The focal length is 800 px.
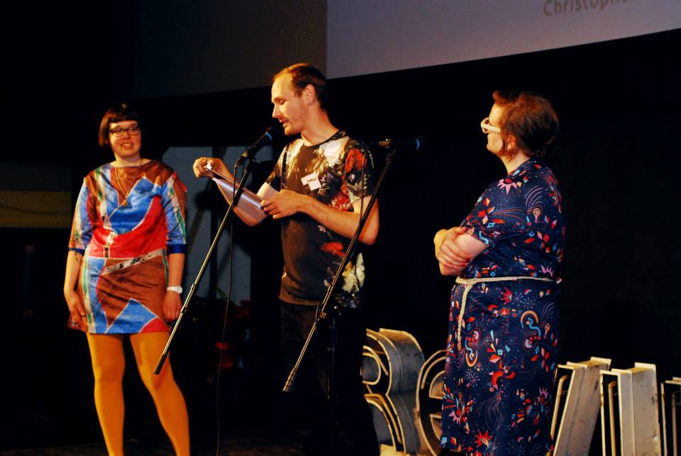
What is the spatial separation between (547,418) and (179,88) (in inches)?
117

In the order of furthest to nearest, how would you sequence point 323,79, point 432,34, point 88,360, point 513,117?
point 88,360 → point 432,34 → point 323,79 → point 513,117

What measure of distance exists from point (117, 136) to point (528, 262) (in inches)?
71.2

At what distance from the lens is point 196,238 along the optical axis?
17.1 feet

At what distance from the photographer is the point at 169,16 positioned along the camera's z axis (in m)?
4.63

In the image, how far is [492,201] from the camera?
2.34m

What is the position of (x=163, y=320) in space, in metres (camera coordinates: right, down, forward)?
(-0.72, 0.38, 3.28)

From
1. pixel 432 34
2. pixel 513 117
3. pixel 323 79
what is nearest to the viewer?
pixel 513 117

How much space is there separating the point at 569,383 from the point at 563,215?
48.7 inches

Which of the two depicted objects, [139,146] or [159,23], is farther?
[159,23]

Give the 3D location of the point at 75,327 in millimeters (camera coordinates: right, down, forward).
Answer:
(-1091, 412, 3299)

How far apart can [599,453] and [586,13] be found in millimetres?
1921

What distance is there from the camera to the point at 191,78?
450 centimetres

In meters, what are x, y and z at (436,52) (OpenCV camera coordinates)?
(0.41, -0.74, 3.40)

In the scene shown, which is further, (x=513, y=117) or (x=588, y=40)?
(x=588, y=40)

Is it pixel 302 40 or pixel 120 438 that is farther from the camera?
pixel 302 40

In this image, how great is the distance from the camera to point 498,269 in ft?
7.74

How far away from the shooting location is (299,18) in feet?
13.1

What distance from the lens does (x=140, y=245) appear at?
3266 millimetres

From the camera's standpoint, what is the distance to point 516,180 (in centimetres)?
234

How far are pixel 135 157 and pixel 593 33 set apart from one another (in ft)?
6.15

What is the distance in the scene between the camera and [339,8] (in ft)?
12.5

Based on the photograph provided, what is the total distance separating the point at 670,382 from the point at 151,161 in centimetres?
229
